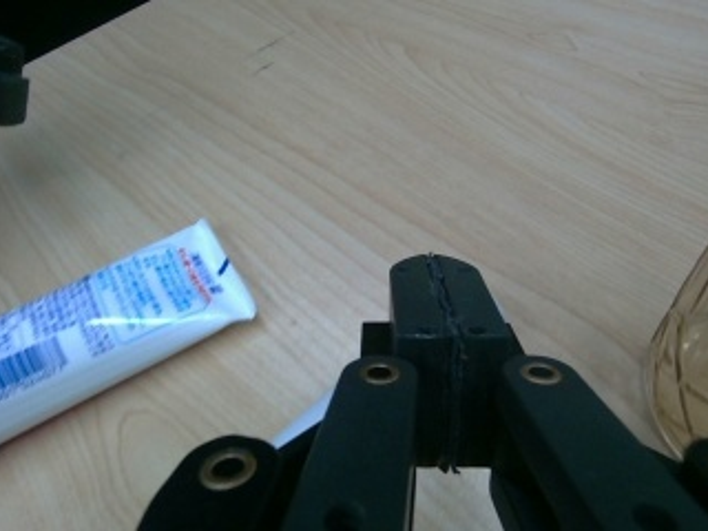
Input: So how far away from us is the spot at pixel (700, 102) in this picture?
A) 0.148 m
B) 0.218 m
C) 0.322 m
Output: B
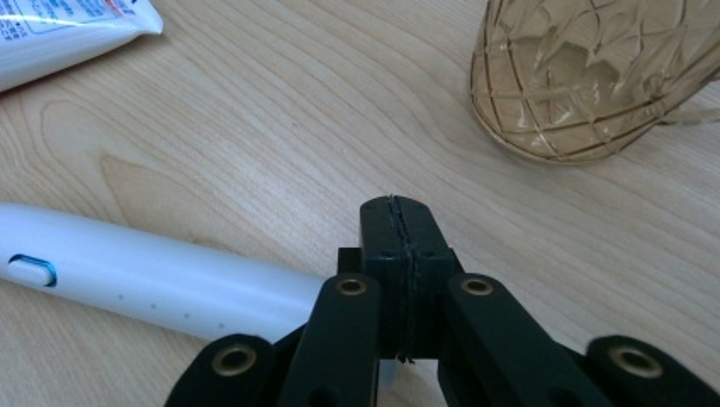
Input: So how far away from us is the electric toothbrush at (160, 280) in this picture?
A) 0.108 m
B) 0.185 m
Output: A
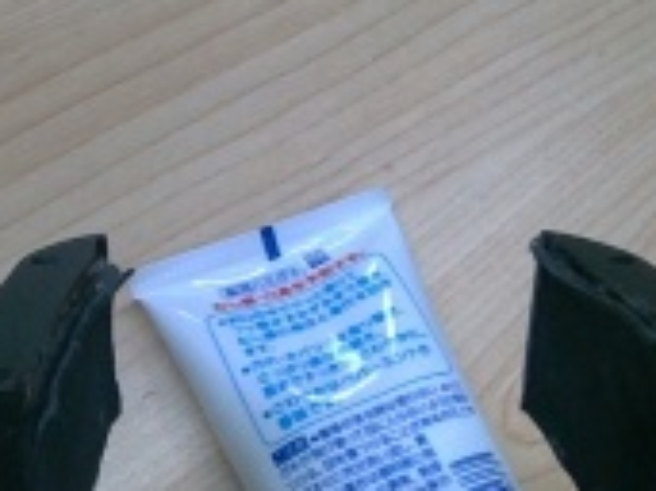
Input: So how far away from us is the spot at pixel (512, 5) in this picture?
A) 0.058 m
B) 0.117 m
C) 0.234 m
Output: C
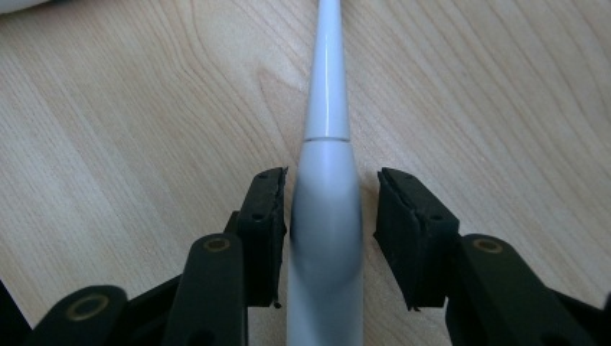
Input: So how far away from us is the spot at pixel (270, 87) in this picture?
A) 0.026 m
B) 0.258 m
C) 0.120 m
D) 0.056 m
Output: C
